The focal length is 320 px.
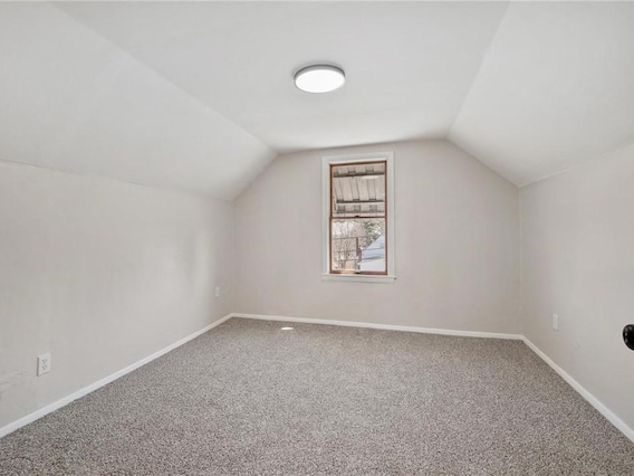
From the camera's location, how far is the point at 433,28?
5.62 ft

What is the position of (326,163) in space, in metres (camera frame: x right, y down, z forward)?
(0.12, -0.98, 4.20)

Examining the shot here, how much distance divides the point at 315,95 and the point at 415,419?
2432 mm

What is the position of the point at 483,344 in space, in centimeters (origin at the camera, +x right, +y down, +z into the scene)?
(179, 115, 350)

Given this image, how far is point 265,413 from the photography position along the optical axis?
2144 millimetres

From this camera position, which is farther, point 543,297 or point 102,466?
point 543,297

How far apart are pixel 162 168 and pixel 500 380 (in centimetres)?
347

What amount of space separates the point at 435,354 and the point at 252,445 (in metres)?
2.09

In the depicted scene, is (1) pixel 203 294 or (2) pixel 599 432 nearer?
(2) pixel 599 432

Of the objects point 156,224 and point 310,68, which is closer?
point 310,68

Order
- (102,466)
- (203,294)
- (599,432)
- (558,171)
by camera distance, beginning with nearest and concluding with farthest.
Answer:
(102,466), (599,432), (558,171), (203,294)

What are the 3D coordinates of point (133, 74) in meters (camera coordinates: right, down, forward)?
(-1.15, -1.02, 1.94)

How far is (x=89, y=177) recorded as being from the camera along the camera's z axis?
7.92ft

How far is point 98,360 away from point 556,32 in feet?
11.8

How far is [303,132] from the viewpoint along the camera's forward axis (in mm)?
3421

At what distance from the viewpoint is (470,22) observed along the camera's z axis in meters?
1.66

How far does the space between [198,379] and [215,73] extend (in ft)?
7.74

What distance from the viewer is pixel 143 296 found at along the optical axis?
296 cm

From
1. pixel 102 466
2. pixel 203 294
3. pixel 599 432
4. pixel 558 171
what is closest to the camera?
pixel 102 466

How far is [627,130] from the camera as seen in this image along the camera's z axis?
6.07ft

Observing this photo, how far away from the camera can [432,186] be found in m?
3.88

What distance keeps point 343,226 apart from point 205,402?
2682 millimetres

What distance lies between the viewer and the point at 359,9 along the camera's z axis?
1.55m
